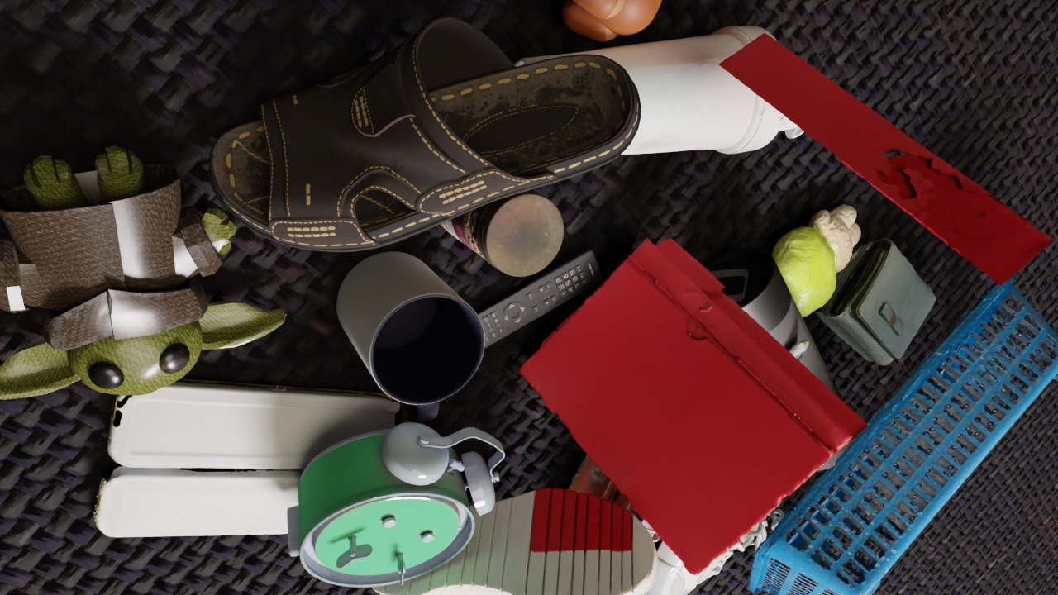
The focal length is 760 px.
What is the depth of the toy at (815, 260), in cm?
72.4
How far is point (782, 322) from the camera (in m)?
0.680
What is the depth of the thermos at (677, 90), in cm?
56.2
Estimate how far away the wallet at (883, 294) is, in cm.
78.5
